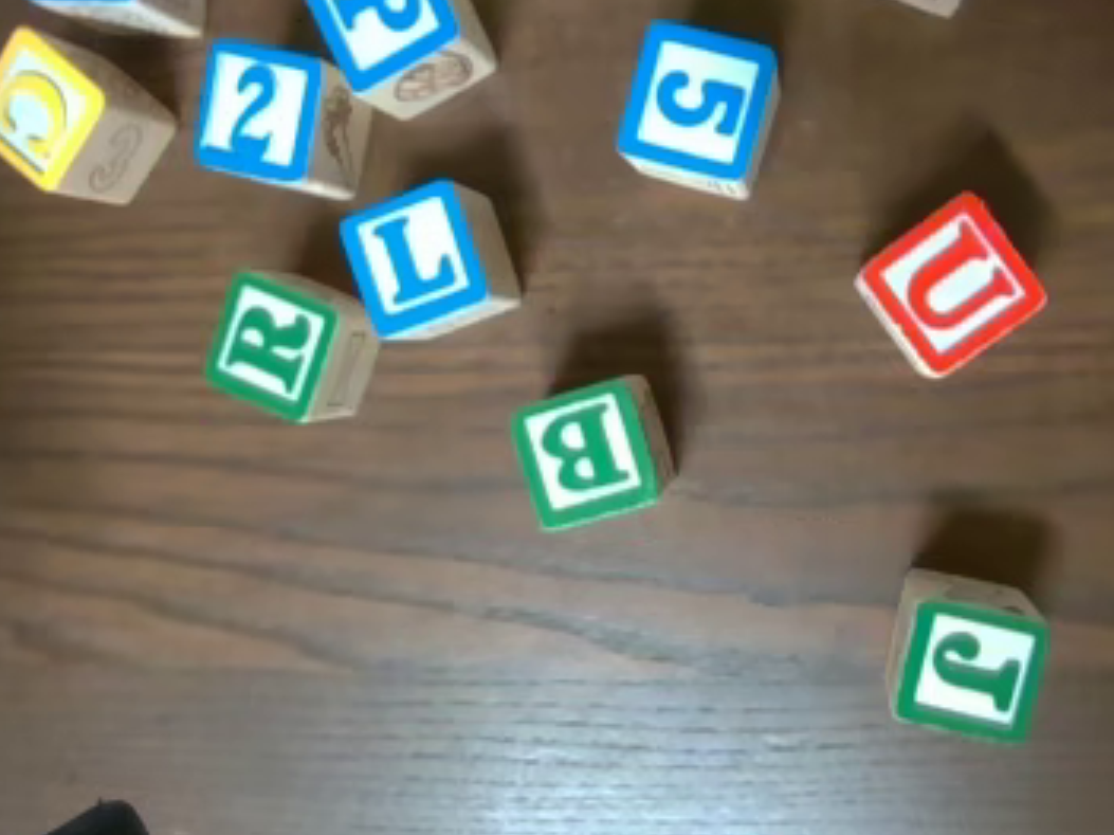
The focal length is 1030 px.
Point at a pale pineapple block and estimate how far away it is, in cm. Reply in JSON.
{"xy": [68, 119], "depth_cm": 25.1}
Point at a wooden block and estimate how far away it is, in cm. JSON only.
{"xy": [588, 436], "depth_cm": 24.2}
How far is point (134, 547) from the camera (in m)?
0.299
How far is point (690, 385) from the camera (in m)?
0.267
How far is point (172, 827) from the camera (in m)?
0.310
